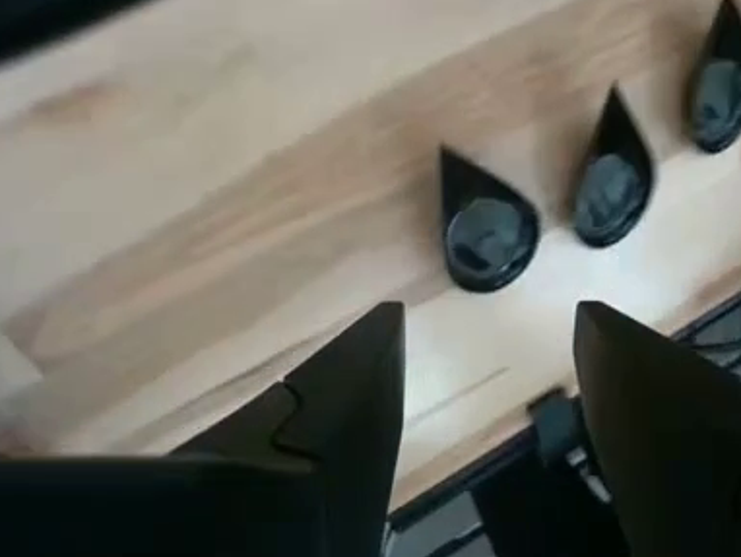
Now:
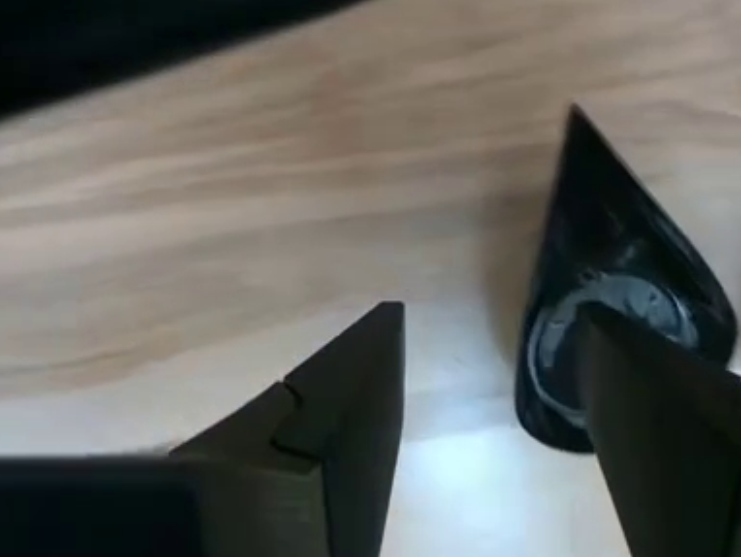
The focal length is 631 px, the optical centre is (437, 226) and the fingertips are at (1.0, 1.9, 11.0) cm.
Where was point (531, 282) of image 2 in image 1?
[441, 215]
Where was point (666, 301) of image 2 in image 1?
[502, 203]
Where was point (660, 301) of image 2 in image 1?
[500, 203]
